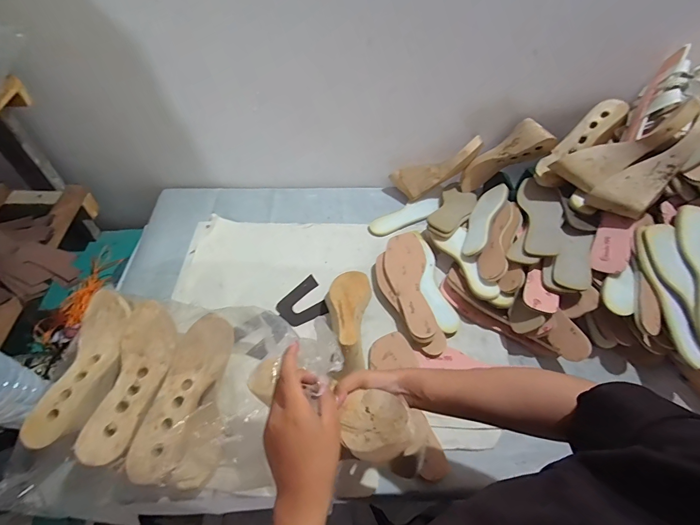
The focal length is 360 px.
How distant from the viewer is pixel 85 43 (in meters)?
0.672

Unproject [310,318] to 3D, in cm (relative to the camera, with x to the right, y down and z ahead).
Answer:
(-7.9, 11.1, 71.9)

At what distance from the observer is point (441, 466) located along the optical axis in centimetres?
54.6

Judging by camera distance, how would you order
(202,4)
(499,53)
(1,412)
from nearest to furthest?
(1,412), (202,4), (499,53)

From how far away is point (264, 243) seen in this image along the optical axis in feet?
2.709

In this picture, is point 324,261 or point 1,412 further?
point 324,261

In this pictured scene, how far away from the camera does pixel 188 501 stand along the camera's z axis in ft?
1.699

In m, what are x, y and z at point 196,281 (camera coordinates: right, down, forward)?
(-0.313, 0.038, 0.738)

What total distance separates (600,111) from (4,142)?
48.15 inches

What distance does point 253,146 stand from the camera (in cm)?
86.2

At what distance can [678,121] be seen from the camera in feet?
2.139

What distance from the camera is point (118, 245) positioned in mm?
1009

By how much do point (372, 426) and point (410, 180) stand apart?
624 mm

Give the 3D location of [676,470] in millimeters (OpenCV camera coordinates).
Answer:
(199, 127, 220)

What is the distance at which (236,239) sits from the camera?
32.42 inches

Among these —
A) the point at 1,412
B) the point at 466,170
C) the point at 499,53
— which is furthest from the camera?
the point at 466,170

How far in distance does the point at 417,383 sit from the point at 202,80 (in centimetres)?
70.1

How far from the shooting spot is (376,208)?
2.960 ft

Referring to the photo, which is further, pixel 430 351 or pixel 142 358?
pixel 430 351

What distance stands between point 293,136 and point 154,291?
0.449 metres

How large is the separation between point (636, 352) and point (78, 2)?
3.768 ft

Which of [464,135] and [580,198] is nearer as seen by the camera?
[580,198]

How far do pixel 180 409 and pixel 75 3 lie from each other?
0.696 m
